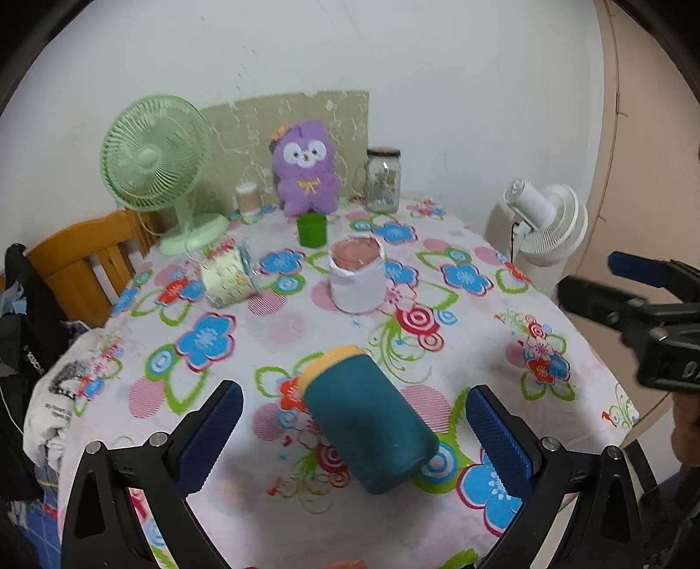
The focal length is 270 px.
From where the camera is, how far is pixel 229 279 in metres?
0.304

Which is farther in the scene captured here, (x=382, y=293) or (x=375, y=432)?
(x=382, y=293)

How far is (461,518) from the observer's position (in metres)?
0.146

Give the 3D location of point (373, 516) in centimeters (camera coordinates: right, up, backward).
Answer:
(1.6, -15.7, -15.5)

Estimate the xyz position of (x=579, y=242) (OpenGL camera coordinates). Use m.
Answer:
(0.634, 0.176, -0.538)

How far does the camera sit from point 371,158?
498mm

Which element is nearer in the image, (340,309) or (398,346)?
(398,346)

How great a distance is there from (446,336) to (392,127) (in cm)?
55.9

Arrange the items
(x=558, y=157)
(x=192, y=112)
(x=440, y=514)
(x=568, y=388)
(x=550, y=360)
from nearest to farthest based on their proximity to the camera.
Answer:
(x=440, y=514) < (x=568, y=388) < (x=550, y=360) < (x=192, y=112) < (x=558, y=157)

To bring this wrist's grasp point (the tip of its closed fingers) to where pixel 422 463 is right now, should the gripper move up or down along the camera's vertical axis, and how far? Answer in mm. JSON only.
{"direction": "down", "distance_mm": 70}

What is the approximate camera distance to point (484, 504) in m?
0.151

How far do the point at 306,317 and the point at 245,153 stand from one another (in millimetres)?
467

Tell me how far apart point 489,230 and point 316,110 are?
69.4 centimetres

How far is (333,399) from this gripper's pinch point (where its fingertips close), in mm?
60

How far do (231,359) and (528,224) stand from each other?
2.712 ft

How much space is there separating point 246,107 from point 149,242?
1.333 ft

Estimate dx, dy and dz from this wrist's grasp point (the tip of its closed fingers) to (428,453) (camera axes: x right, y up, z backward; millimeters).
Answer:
(49, -61, -21)

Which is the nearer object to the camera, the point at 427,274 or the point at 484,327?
the point at 484,327

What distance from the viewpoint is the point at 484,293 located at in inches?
13.87

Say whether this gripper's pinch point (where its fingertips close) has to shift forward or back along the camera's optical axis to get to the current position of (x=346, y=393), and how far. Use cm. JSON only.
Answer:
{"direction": "forward", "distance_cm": 4.9}

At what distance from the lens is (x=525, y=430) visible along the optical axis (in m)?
0.070

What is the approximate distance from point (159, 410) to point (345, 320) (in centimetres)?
23.8

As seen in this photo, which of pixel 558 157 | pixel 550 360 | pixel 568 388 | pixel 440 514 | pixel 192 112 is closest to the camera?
pixel 440 514

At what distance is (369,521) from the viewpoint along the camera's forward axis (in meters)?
0.152

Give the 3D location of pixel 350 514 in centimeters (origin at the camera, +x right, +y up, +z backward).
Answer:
(-0.1, -15.6, -15.7)

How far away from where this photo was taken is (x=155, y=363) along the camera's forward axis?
0.846 feet

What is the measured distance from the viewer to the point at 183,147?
1.067 ft
